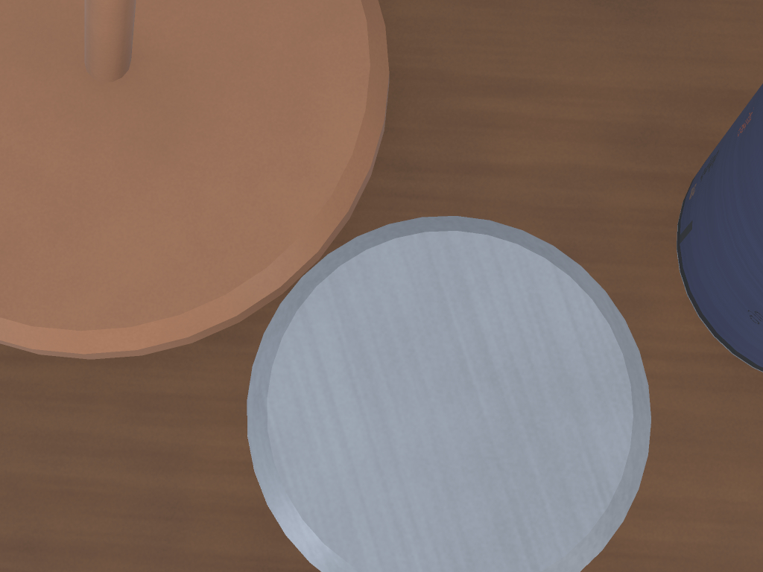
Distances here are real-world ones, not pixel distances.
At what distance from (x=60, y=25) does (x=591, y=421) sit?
193 mm

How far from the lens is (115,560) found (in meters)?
0.35

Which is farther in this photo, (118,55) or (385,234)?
(118,55)

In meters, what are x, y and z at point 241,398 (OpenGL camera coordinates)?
(-0.037, -0.029, -0.356)

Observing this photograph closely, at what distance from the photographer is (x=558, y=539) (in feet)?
0.79

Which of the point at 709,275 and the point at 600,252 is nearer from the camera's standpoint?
the point at 709,275

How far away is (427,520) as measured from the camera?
9.47 inches

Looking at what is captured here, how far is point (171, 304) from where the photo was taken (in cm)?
34.3

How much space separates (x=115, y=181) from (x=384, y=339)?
0.13m

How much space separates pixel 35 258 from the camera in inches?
13.63

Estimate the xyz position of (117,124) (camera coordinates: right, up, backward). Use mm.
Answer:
(-69, 42, -354)

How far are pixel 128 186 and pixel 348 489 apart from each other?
138mm

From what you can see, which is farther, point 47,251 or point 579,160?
point 579,160

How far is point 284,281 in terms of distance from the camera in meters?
0.35

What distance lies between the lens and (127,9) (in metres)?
0.32

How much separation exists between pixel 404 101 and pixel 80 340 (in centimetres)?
10.9

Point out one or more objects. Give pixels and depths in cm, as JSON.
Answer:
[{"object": "can", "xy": [448, 405], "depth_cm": 24.5}]

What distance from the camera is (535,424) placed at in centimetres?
24.4
